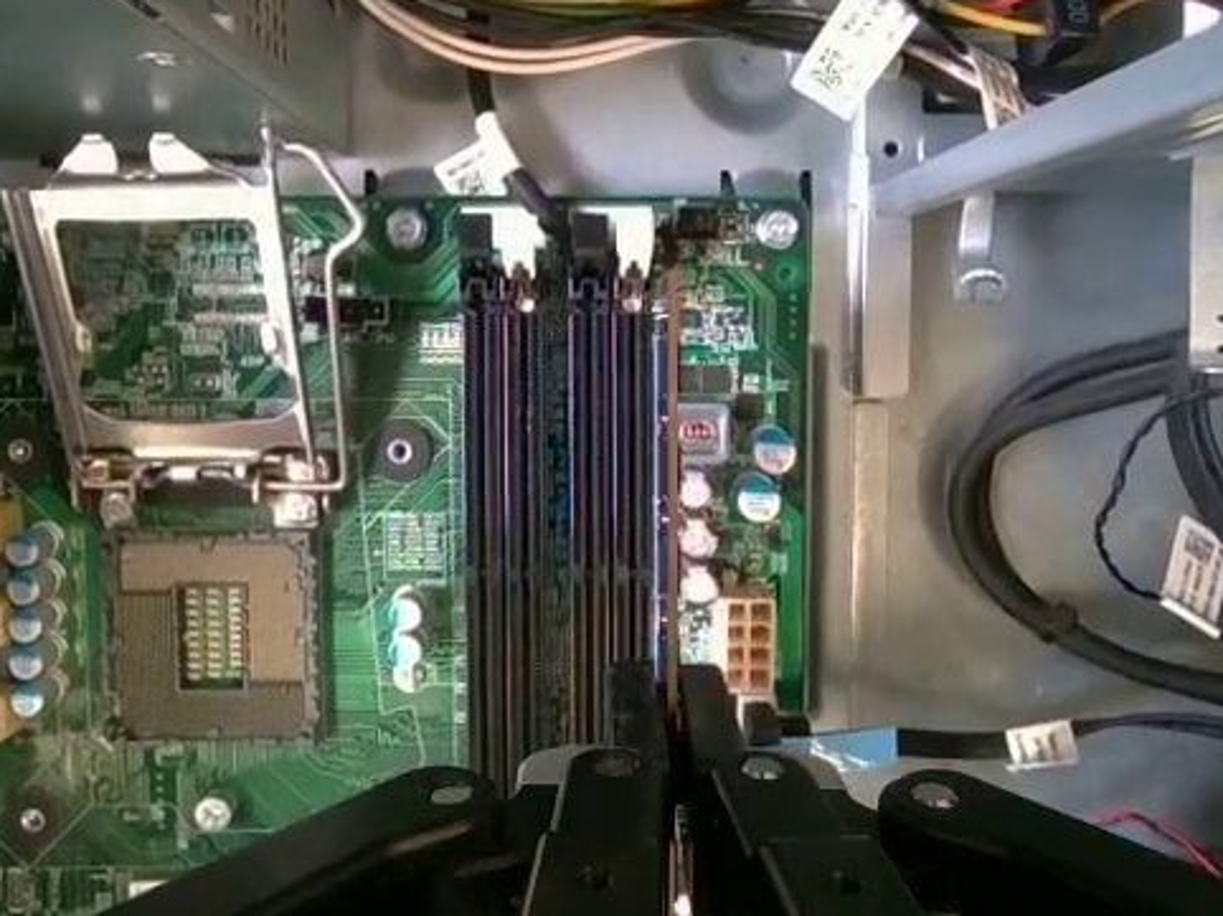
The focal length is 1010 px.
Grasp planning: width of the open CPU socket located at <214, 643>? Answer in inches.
Somewhere near 1.5 in.
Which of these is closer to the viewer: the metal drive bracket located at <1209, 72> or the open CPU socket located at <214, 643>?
That would be the metal drive bracket.
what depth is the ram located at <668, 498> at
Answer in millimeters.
Looks like 188 mm.
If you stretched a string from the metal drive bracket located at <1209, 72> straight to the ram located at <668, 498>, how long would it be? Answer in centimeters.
approx 11.7 cm
